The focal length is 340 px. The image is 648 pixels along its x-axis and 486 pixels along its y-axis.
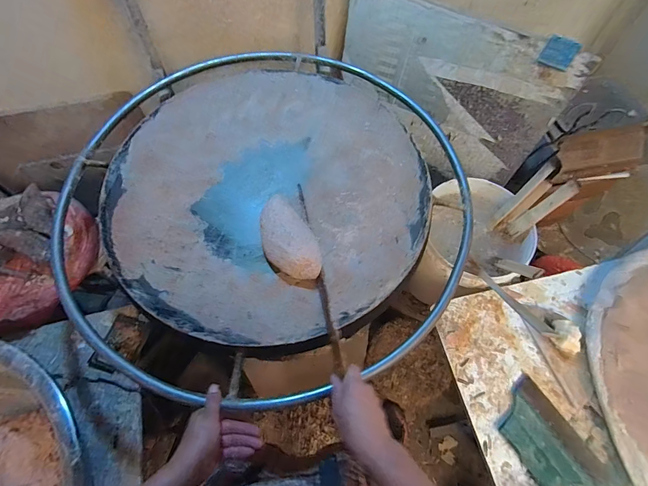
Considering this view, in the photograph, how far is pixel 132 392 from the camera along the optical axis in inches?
28.10

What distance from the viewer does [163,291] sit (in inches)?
22.90

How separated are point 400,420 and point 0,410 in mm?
1102

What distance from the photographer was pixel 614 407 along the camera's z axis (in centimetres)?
66.4

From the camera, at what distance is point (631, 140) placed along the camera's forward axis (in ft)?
3.789

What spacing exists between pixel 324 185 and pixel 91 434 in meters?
0.685

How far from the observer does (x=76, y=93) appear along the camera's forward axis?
0.973 metres

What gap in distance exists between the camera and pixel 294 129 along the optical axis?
73.9cm

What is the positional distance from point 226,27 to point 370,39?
15.34 inches

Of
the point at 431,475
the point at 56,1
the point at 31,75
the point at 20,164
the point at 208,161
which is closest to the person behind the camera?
the point at 208,161

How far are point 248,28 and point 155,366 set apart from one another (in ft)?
3.986

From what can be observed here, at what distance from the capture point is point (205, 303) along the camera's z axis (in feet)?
1.886

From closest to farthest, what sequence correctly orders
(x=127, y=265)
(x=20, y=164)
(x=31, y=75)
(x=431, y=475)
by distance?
(x=127, y=265) < (x=31, y=75) < (x=20, y=164) < (x=431, y=475)

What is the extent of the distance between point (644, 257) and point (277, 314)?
2.786 ft

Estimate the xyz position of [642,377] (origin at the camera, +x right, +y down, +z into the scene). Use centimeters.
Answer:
(61.7, 26.0, 66.1)

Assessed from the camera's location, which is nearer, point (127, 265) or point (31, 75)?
point (127, 265)

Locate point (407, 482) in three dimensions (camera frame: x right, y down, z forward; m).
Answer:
(0.094, 0.271, 0.385)

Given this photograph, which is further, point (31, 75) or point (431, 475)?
point (431, 475)

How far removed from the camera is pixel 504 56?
811 millimetres

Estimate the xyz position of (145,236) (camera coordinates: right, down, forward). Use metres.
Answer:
(-0.329, -0.012, 0.628)

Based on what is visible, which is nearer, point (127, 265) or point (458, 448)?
point (127, 265)

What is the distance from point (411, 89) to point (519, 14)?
1.621ft

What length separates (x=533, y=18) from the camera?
3.688 feet
